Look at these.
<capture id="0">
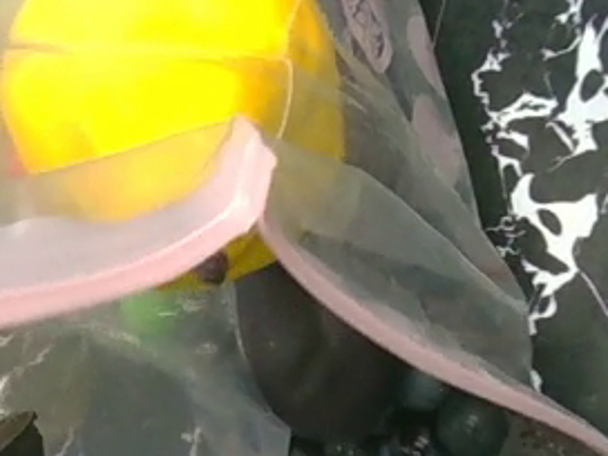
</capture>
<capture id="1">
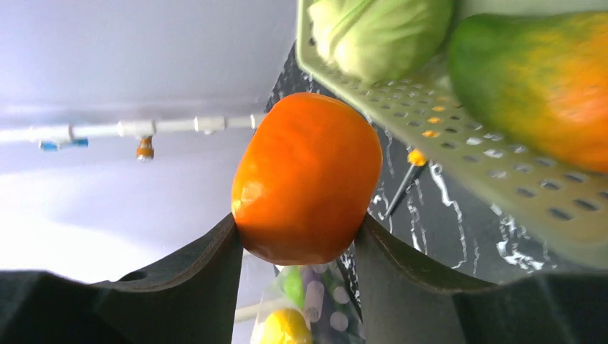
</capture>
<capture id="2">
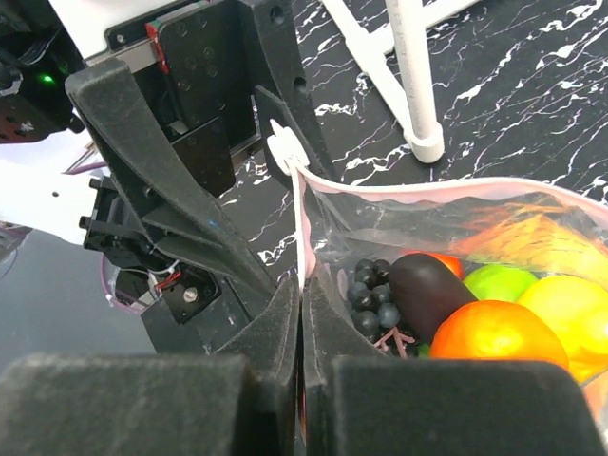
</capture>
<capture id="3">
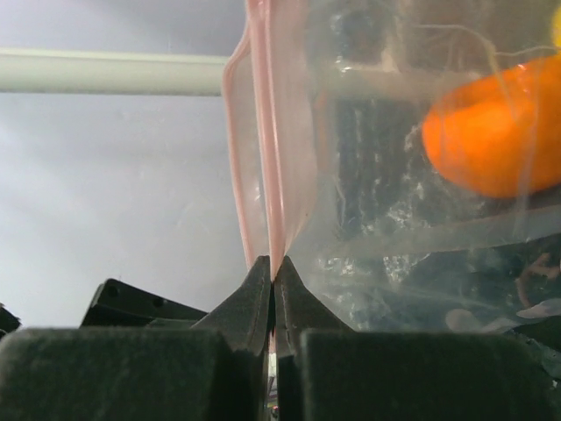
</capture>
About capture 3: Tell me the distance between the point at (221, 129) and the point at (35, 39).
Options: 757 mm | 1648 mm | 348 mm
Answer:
348 mm
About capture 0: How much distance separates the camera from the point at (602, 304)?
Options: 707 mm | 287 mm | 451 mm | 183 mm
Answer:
287 mm
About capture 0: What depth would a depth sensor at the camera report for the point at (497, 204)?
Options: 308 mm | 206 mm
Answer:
308 mm
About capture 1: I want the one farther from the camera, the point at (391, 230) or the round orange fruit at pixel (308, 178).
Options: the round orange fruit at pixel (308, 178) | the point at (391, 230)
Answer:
the point at (391, 230)
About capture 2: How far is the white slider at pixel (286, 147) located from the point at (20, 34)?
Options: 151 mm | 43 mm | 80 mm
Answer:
151 mm
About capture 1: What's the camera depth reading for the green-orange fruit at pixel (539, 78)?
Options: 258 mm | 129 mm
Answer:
129 mm
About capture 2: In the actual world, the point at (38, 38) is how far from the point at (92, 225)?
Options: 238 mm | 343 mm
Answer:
238 mm
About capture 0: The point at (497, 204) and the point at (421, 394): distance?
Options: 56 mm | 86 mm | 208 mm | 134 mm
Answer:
86 mm
